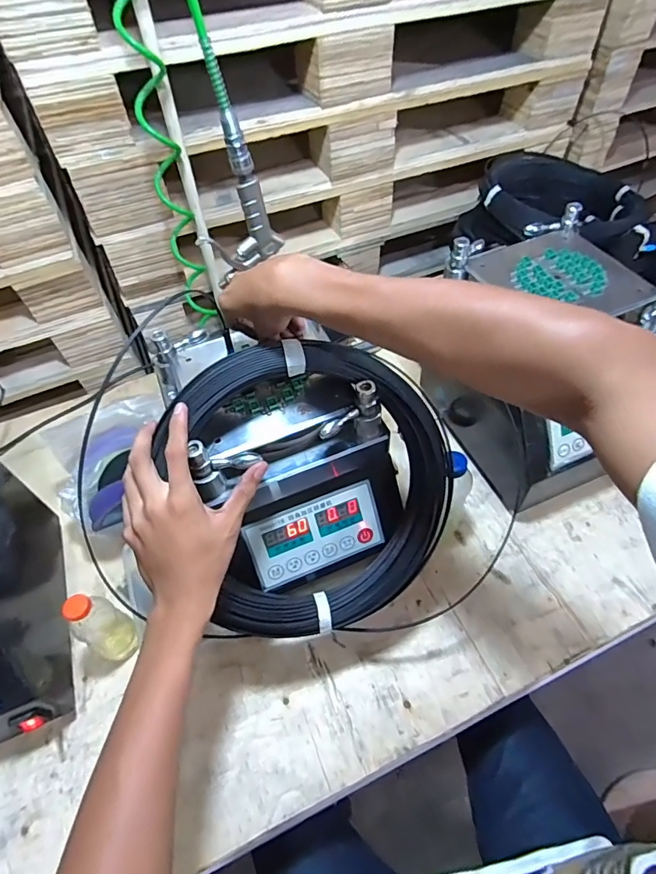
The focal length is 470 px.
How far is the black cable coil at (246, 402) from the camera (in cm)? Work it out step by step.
Endpoints: (152, 457), (451, 457)
Real size ≈ 32.2 cm
Apparent size = 451 − 152 = 299 px
Depth = focal length × real size ÷ apparent size = 470 × 32.2 ÷ 299 = 50.6 cm
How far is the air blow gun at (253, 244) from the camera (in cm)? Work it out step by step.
Endpoints: (238, 184), (275, 255)
Real size ≈ 9.4 cm
Apparent size = √((275 − 238)² + (255 − 184)²) = 80 px
Depth = focal length × real size ÷ apparent size = 470 × 9.4 ÷ 80 = 55.2 cm
